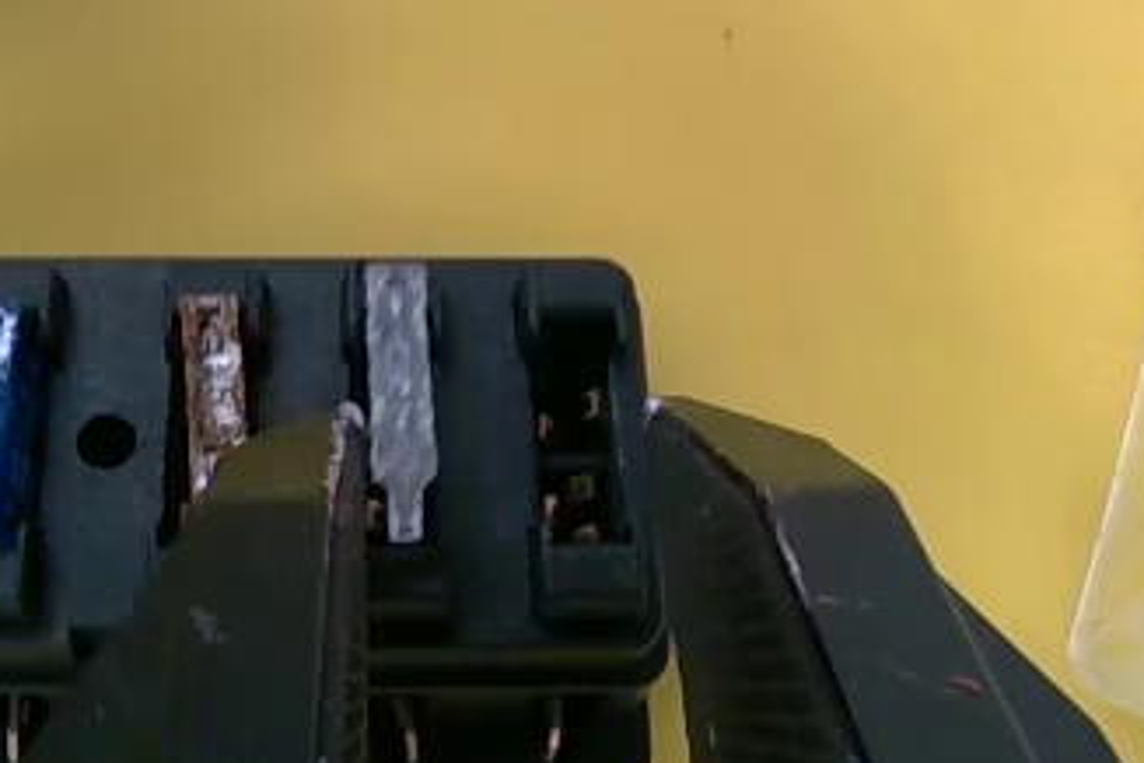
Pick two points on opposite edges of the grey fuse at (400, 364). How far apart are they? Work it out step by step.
Real size: about 2.5 cm
Opposite edges: (398, 263), (406, 543)
Size in the image = sqrt((406 - 398)^2 + (543 - 263)^2) = 280 px
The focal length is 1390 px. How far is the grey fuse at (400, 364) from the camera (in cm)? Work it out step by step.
Depth = focal length * real size / size in the image = 1390 * 2.5 / 280 = 12.4 cm
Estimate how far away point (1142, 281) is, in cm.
15.2
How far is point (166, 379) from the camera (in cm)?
11.8
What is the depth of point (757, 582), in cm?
7.4
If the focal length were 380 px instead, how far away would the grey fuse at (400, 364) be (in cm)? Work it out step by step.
Depth = focal length * real size / size in the image = 380 * 2.5 / 280 = 3.4 cm
